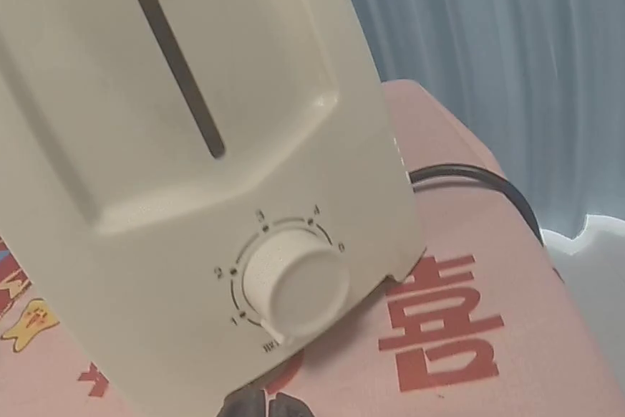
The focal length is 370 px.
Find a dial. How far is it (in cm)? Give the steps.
Pixel: (296, 286)
Opposite edges: (255, 311), (337, 252)
Size in pixels = √((337 - 255)² + (311 - 252)²) = 101 px
True size ≈ 2.8 cm
Depth = focal length · true size / size in pixels = 370 · 2.8 / 101 = 10.3 cm
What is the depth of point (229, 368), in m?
0.109
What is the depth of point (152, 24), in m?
0.084
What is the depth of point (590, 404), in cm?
7.5
